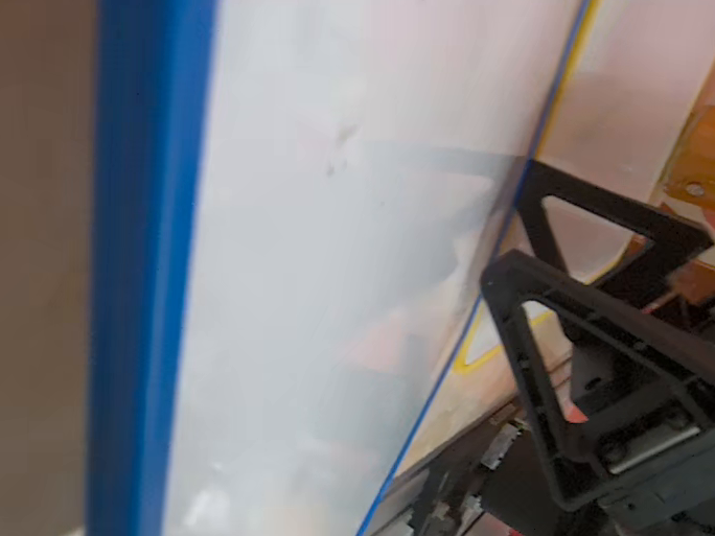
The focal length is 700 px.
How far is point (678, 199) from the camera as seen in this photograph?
24.30 inches

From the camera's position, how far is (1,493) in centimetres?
13.6

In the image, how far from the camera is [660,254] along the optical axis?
319 millimetres

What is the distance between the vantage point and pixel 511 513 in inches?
19.61

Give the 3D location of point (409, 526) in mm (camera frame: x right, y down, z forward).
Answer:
(29, 155, 453)

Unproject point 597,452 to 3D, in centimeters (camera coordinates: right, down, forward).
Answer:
(7.6, 5.9, 25.4)

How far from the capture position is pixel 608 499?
263mm

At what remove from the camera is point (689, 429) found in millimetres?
244

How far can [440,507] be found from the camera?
0.45 metres

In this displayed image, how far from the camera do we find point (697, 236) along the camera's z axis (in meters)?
0.32

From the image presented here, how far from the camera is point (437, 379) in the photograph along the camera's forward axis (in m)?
0.36

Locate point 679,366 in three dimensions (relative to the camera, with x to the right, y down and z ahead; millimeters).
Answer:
(97, 31, 250)
